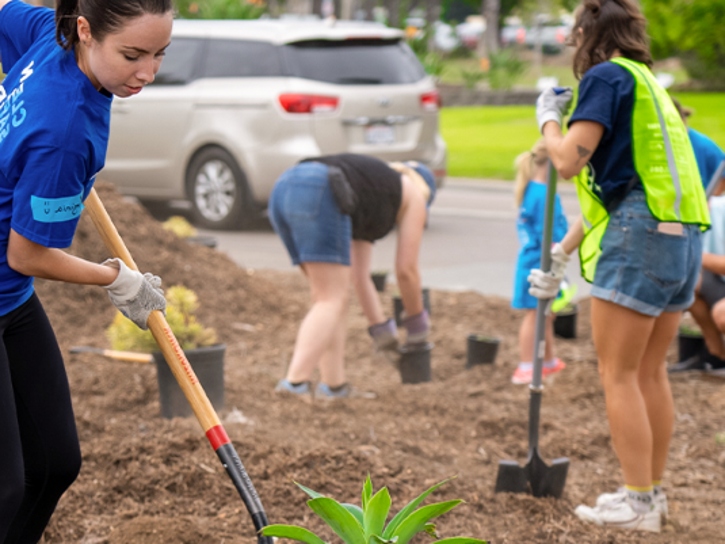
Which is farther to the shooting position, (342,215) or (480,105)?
(480,105)

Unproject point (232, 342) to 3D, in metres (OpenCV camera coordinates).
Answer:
(-0.86, 0.46, 7.30)

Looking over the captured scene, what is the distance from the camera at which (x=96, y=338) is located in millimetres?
6934

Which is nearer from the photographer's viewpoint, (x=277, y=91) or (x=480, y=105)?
(x=277, y=91)

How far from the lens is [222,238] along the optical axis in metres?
11.7

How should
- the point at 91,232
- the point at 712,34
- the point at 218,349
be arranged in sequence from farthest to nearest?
the point at 712,34 > the point at 91,232 > the point at 218,349

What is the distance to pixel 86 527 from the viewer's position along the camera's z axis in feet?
12.8

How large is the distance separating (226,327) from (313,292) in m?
2.02

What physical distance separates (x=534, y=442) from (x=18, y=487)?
2484 millimetres

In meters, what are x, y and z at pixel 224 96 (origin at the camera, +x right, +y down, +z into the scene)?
(-1.46, -1.85, 11.73)

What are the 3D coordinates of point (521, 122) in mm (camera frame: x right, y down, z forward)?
(3355, -3179, 24350)

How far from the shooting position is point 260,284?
8.57 m

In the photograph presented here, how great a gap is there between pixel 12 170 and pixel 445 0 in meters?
58.2

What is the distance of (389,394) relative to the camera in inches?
241

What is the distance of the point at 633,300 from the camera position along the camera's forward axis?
13.0 ft

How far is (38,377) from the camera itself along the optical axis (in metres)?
2.66

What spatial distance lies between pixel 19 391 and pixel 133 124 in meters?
9.90

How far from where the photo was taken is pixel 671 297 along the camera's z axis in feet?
13.2

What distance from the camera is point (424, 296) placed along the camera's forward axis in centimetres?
778

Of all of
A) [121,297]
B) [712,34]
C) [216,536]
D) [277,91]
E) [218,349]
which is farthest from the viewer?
[712,34]

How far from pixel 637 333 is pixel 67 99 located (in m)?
2.42

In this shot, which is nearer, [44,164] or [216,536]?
[44,164]

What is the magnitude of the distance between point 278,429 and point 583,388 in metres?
1.98
